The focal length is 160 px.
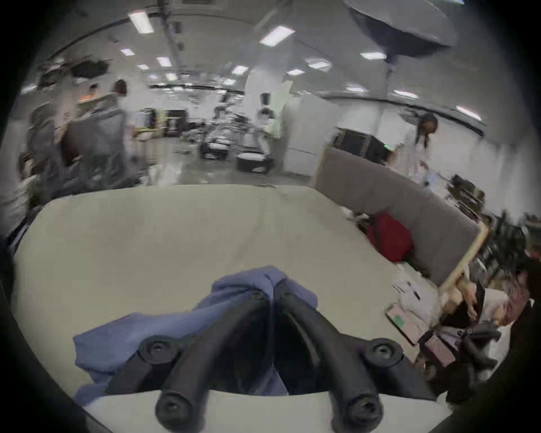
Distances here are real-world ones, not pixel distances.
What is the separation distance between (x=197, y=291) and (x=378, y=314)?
0.52 m

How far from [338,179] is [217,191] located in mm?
759

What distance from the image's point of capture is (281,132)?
3.10m

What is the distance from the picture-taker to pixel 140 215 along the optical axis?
51.1cm

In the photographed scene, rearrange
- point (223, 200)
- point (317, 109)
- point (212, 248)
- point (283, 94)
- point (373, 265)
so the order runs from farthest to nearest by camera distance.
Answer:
point (283, 94)
point (317, 109)
point (223, 200)
point (373, 265)
point (212, 248)

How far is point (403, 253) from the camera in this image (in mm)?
547

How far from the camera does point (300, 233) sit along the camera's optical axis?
66.0 cm

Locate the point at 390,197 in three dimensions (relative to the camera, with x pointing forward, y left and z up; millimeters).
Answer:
(689, -630, 105)

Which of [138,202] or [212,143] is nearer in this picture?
[138,202]

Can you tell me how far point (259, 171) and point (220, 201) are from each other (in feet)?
7.54

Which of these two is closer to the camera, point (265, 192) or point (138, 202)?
point (138, 202)

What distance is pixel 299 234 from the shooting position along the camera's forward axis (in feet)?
2.13

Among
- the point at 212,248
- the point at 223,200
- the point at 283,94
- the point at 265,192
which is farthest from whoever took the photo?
the point at 283,94

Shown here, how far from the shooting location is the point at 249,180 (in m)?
2.75

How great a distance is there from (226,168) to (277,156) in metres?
1.12

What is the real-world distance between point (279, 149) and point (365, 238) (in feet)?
9.47

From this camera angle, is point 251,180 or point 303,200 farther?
point 251,180

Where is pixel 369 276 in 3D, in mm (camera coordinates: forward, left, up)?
(505, -371, -222)

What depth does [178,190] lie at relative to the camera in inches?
30.14

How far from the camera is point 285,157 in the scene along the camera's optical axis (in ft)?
10.06

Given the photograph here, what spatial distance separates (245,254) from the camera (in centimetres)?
49.0

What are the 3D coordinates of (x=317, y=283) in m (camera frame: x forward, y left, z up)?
(0.443, -0.139, -0.199)

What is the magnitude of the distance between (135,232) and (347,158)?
3.788 ft
